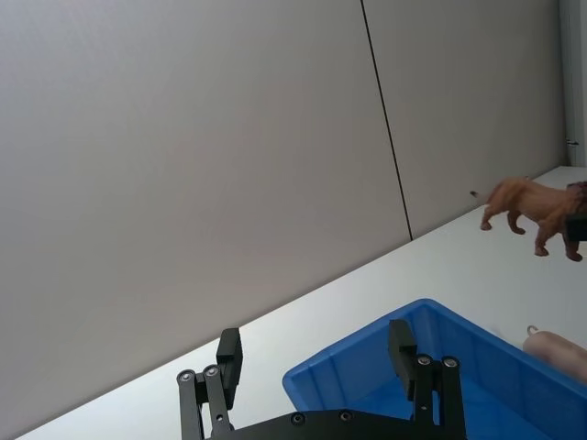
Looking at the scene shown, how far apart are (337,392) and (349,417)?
245mm

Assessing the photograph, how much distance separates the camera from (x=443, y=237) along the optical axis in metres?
0.646

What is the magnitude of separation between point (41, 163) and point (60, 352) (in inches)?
9.89

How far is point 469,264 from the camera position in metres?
0.545

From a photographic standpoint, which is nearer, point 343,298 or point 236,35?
point 236,35

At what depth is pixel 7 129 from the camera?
41.6cm

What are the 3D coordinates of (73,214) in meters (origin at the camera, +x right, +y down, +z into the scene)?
(-0.282, 0.000, 0.457)

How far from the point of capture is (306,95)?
0.545m

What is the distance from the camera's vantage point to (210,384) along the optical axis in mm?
160

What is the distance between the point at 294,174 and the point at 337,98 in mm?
137

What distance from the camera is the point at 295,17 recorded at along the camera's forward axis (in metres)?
0.518

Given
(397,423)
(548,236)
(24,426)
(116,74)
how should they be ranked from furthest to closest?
(24,426), (116,74), (548,236), (397,423)

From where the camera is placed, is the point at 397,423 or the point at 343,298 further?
the point at 343,298

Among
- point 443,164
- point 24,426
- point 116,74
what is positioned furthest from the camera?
point 443,164

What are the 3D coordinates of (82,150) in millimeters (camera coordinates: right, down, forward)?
(-266, -80, 448)

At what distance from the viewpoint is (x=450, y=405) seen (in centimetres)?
14.5

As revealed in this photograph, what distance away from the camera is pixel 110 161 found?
0.462 metres

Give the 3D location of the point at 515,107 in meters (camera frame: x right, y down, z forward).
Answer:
(0.432, -0.210, 0.704)

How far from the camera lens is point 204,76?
0.486 m

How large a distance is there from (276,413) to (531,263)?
39.8 cm

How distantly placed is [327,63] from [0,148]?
0.442m

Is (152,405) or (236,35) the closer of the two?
(152,405)

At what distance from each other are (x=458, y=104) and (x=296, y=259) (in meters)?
0.407
